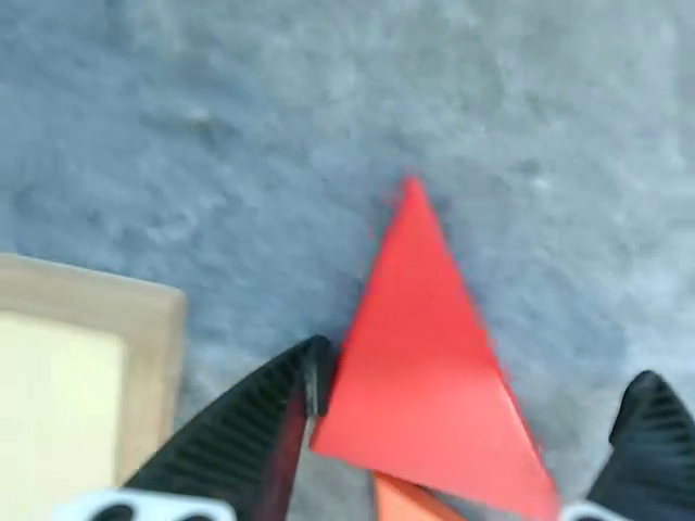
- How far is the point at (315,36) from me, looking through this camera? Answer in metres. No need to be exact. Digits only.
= 0.10
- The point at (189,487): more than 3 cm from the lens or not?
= Yes
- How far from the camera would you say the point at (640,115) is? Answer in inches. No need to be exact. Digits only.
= 4
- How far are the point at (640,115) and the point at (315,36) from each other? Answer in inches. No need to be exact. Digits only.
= 3
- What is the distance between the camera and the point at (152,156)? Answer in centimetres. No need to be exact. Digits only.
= 10
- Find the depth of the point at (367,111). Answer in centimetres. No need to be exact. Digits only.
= 10
